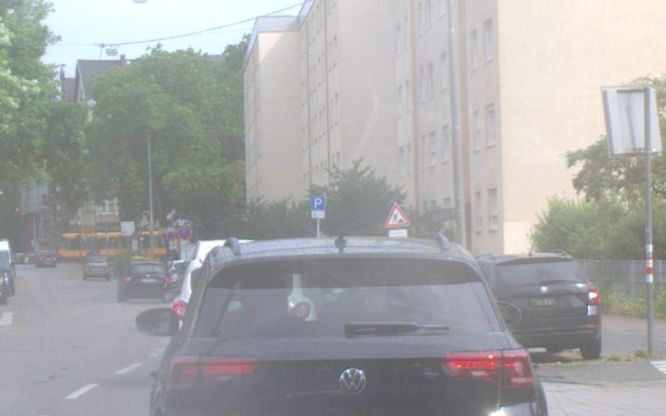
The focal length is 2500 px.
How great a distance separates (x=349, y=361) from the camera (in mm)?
10391

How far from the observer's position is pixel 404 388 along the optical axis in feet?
34.2

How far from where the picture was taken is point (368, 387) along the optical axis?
10275 mm

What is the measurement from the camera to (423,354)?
1050 cm
